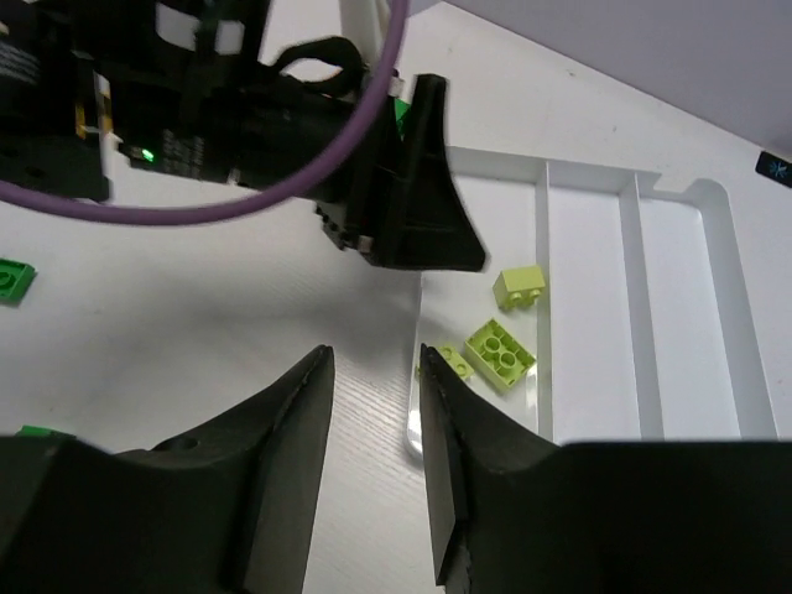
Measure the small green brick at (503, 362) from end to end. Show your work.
Physical size ≈ 4.7 cm
Endpoints: (474, 334), (520, 378)
Size in the image = √((520 − 474)² + (378 − 334)²) = 64 px
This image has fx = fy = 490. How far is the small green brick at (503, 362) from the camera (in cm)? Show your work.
Distance = focal length × physical size / size in the image = 490 × 4.7 / 64 = 36.0 cm
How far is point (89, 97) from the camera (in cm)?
19.2
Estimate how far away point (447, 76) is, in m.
0.507
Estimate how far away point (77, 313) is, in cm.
38.4
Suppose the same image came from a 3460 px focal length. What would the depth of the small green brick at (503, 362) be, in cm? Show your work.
Distance = focal length × physical size / size in the image = 3460 × 4.7 / 64 = 254.1 cm
